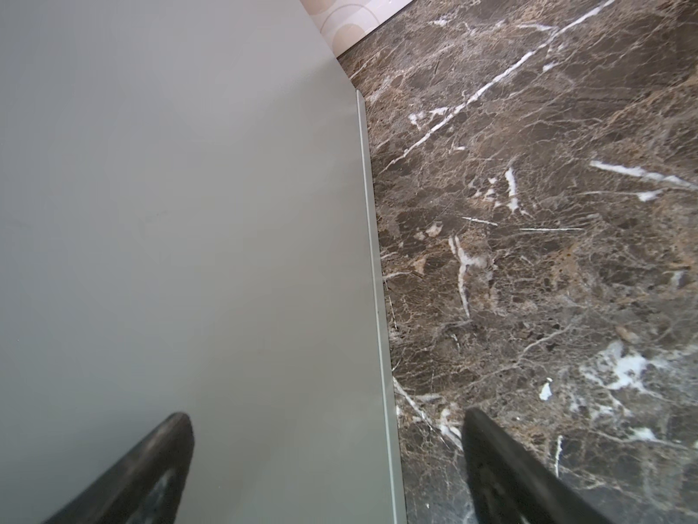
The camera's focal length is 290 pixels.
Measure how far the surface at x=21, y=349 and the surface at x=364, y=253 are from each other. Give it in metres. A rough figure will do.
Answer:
0.24
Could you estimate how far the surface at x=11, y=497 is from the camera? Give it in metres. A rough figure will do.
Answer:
0.07
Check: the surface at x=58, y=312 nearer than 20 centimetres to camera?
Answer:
Yep.
